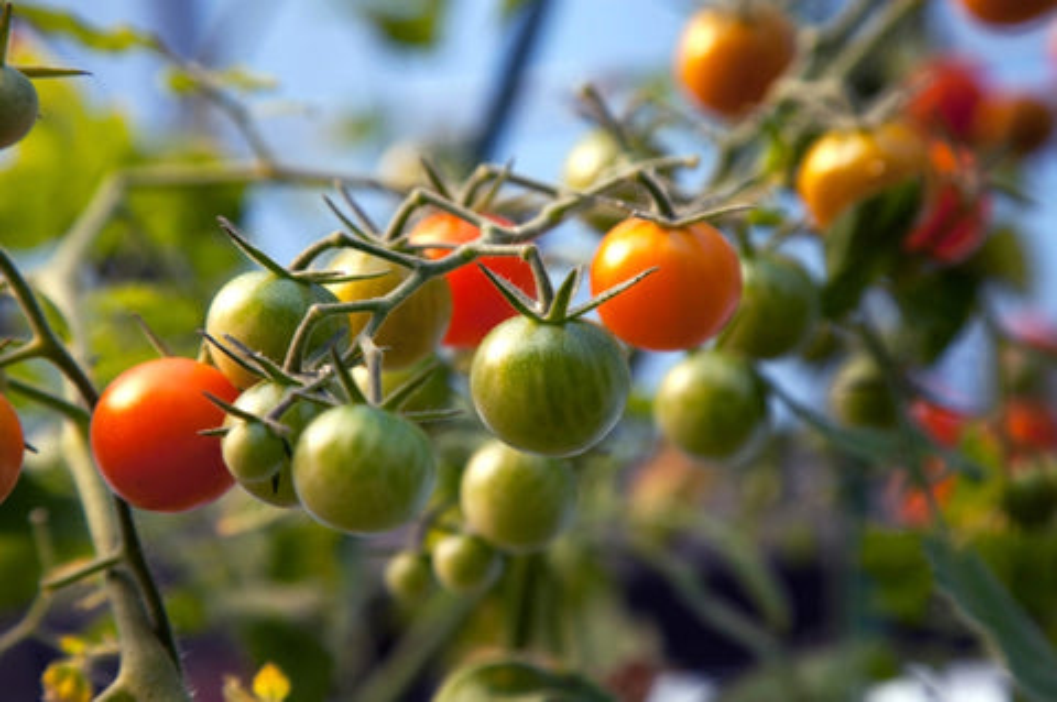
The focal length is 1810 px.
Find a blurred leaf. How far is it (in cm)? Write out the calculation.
Position in the image: (866, 245)
Edge pixels: (824, 313), (910, 181)
Size in the image = √((910 - 824)² + (313 - 181)²) = 158 px
True size ≈ 3.7 cm
Distance from the camera = focal length · true size / size in the image = 1810 · 3.7 / 158 = 42.4 cm
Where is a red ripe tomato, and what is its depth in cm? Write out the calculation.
Position in the image: (164, 434)
Edge pixels: (159, 511), (170, 357)
Size in the image = √((170 - 159)² + (511 - 357)²) = 154 px
True size ≈ 2.7 cm
Distance from the camera = focal length · true size / size in the image = 1810 · 2.7 / 154 = 31.7 cm
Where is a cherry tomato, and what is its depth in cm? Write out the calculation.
Position in the image: (670, 287)
Edge pixels: (591, 276), (741, 291)
Size in the image = √((741 - 591)² + (291 - 276)²) = 151 px
True size ≈ 2.8 cm
Distance from the camera = focal length · true size / size in the image = 1810 · 2.8 / 151 = 33.6 cm
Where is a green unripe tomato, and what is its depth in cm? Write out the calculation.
Position in the image: (549, 384)
Edge pixels: (470, 377), (628, 390)
Size in the image = √((628 - 470)² + (390 - 377)²) = 159 px
True size ≈ 2.7 cm
Distance from the camera = focal length · true size / size in the image = 1810 · 2.7 / 159 = 30.7 cm
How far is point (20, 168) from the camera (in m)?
0.619
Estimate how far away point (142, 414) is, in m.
0.309
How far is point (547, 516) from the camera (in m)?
0.387
